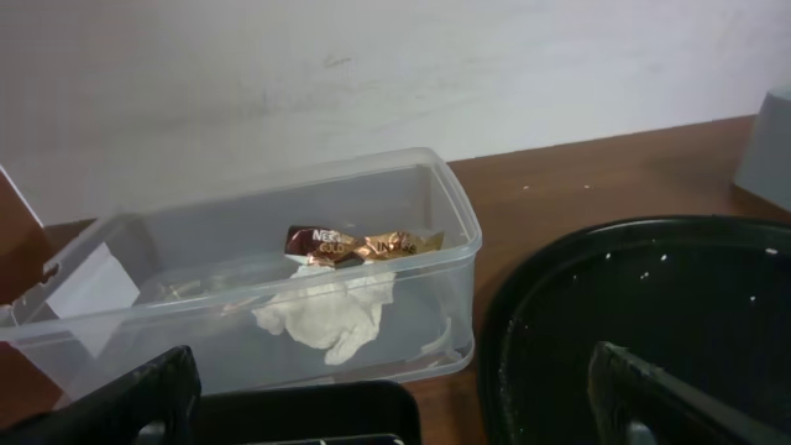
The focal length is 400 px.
[request] fingertips to the wrapper at x=360, y=245, forward component along the gripper's pointing direction only in inches? Answer in a sentence.
[reply] Along where the gripper points, the separation between its tips and the wrapper at x=360, y=245 is 10.9 inches.
[request] Say how far the tool tip is from the tissue at x=328, y=314. [inches] Answer in a sentence.
[reply] The distance from the fingertips to the tissue at x=328, y=314 is 6.9 inches.
[request] does the tool need to go right to center on the wrapper at x=360, y=245
Answer yes or no.
[reply] No
